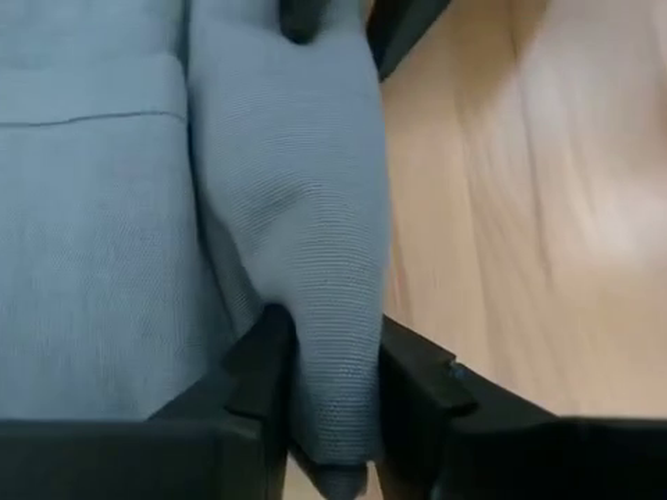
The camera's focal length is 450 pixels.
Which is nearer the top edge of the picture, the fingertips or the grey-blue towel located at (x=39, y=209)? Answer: The grey-blue towel located at (x=39, y=209) is closer to the top edge than the fingertips.
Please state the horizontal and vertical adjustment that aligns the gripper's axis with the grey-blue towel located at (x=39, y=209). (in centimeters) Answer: To center the grey-blue towel located at (x=39, y=209) on the tool axis, the gripper moves 6.7 cm left and 2.9 cm up.
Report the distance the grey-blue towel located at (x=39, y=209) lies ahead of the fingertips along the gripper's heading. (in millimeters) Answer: Along the tool axis, the grey-blue towel located at (x=39, y=209) sits beyond the tool tip by 8 mm.
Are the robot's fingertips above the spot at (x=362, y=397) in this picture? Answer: Yes.
